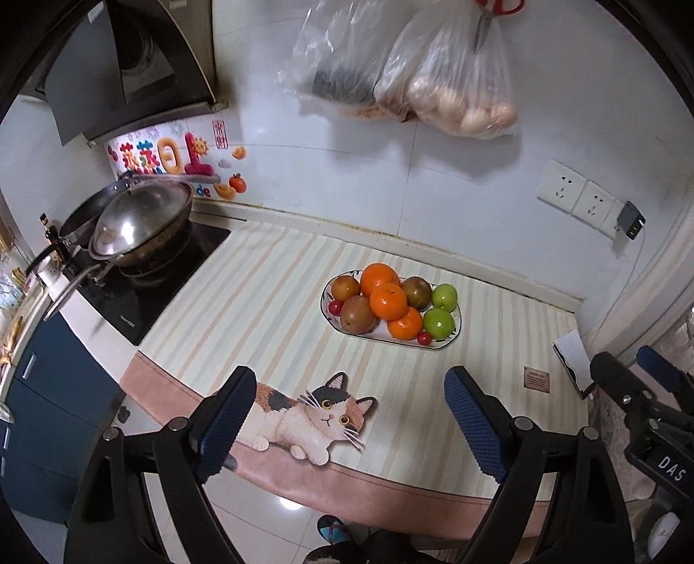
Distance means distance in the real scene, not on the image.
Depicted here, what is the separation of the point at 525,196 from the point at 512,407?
1.319ft

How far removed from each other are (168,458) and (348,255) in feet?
1.925

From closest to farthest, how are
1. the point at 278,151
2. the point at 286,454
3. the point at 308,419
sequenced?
1. the point at 286,454
2. the point at 308,419
3. the point at 278,151

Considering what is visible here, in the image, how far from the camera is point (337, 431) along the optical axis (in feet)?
1.224

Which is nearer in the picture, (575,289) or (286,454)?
(286,454)

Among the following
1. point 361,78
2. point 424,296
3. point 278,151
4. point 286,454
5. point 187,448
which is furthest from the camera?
point 278,151

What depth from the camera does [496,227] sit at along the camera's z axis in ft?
1.598

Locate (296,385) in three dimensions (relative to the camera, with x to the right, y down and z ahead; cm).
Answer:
(-8.7, 15.3, 42.0)

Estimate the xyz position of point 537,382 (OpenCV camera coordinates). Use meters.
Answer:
(0.385, 0.179, 0.422)

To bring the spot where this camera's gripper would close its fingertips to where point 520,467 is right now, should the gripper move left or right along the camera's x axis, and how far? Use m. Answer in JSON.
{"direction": "right", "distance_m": 0.048}

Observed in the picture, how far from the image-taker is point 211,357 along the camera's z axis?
44.1 cm

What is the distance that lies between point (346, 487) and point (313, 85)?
1.891 ft

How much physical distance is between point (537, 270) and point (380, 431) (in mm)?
501

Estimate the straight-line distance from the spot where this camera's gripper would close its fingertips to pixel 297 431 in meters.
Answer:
0.310

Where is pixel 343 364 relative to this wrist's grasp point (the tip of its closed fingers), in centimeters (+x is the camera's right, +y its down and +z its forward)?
(-0.9, 8.6, 31.9)

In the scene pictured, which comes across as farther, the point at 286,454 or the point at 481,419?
the point at 286,454

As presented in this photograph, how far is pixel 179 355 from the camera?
435 millimetres

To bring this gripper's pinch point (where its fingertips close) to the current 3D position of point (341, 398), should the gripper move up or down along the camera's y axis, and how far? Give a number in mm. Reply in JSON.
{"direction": "down", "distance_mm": 135}

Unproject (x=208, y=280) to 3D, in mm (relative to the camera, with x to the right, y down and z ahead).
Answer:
(-325, -32, 557)

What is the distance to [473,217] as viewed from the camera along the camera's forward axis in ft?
1.621

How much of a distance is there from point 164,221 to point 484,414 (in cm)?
62.0

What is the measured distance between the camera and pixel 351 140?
45.9cm

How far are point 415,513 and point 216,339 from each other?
0.463m

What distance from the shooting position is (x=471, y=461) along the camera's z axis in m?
0.336

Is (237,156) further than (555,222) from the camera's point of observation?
Yes

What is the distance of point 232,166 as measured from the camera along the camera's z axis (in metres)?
0.589

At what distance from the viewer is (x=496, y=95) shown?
253 mm
